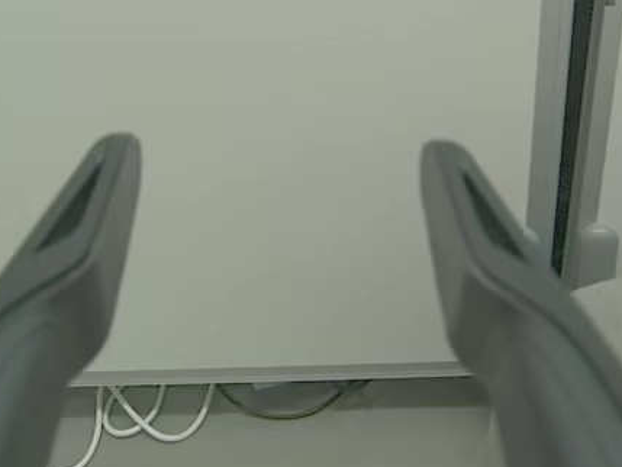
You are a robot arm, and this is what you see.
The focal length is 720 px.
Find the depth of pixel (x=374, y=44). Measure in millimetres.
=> 636 mm
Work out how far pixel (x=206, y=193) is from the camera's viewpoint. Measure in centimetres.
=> 70.7 cm
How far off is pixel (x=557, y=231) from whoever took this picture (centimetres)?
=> 75.4 cm
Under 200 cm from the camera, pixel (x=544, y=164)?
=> Yep
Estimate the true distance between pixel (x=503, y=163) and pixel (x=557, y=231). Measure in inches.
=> 4.4 in
